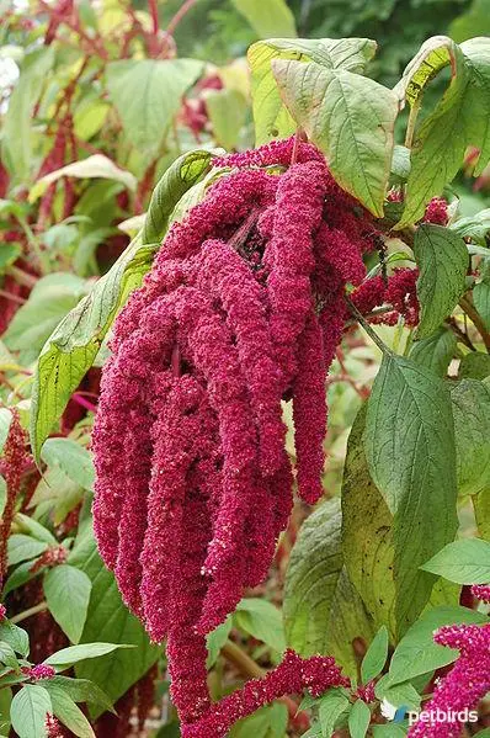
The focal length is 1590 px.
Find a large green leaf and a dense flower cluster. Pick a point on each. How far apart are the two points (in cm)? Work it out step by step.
Large green leaf: at (102, 306), depth ≈ 82.1 cm
Dense flower cluster: at (222, 396), depth ≈ 71.7 cm
Difference across the image ≈ 7.7 cm
Depth difference = 82.1 − 71.7 = 10.4 cm
Total distance = √(difference across the image² + depth difference²) = √(7.7² + 10.4²) = 12.9 cm
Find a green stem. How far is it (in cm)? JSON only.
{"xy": [367, 328], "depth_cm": 83.2}
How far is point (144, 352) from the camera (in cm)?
74.8
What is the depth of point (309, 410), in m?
0.740
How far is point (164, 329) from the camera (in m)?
0.747
